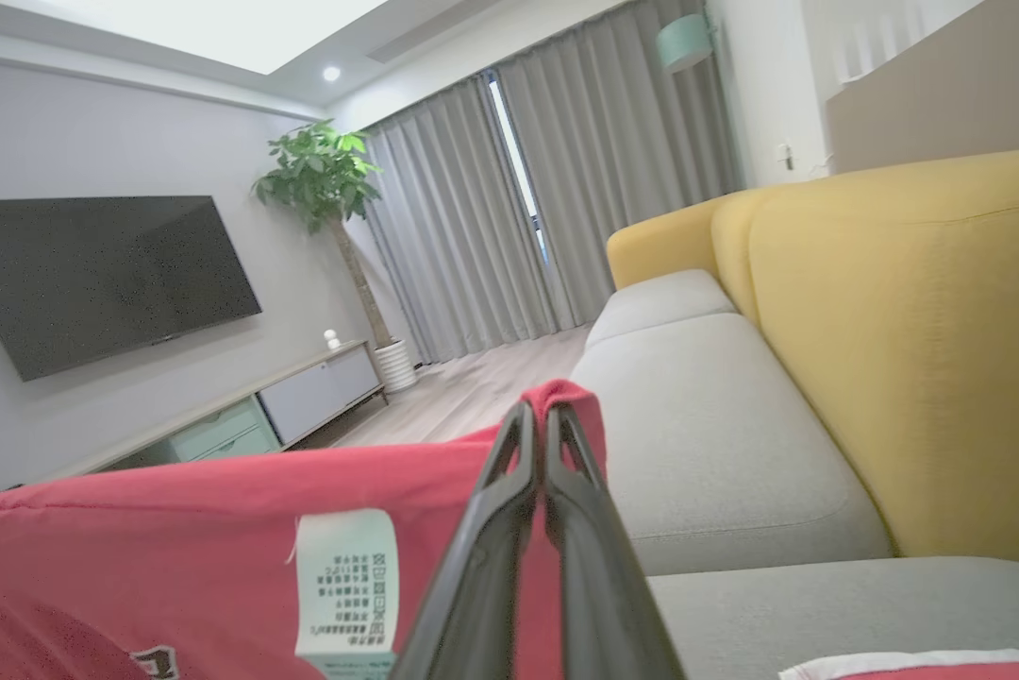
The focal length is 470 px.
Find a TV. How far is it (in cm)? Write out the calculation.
Position in the image: (93, 275)
Edges: (79, 199), (124, 352)
Apparent size = √((124 - 79)² + (352 - 199)²) = 159 px
Physical size ≈ 72.4 cm
Depth = focal length · physical size / apparent size = 470 · 72.4 / 159 = 214.0 cm
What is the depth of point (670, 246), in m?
2.590
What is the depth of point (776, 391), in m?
0.861
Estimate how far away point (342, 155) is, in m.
3.147
